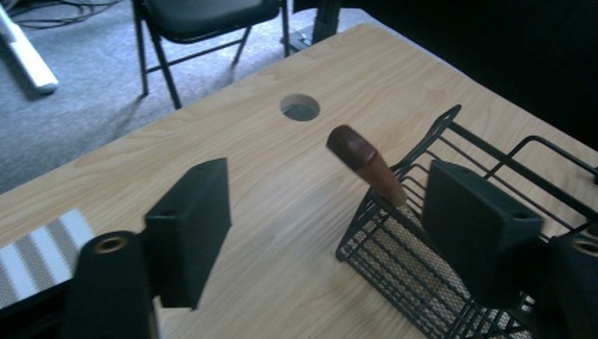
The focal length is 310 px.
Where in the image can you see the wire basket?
[452, 281]

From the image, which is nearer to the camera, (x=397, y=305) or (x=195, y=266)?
(x=195, y=266)

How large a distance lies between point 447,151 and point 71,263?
15.31 inches

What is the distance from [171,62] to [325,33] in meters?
0.68

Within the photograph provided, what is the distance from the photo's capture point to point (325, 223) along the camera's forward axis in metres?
0.29

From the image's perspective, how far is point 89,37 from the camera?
1.38 m

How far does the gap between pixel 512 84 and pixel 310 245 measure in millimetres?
1183

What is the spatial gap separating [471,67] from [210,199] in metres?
1.35

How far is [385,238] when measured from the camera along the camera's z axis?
284 millimetres

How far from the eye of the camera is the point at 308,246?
0.894 feet

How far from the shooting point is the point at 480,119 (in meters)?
0.40

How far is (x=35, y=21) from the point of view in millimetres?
1400

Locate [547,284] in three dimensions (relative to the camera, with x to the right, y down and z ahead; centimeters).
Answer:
(5.2, 2.4, 6.3)

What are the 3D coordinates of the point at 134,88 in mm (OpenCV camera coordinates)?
(-650, -322, 1212)

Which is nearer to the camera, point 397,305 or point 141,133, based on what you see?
point 397,305

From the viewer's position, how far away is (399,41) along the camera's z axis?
1.620 feet

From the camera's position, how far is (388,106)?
395 millimetres

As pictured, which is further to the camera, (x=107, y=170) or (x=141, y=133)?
(x=141, y=133)
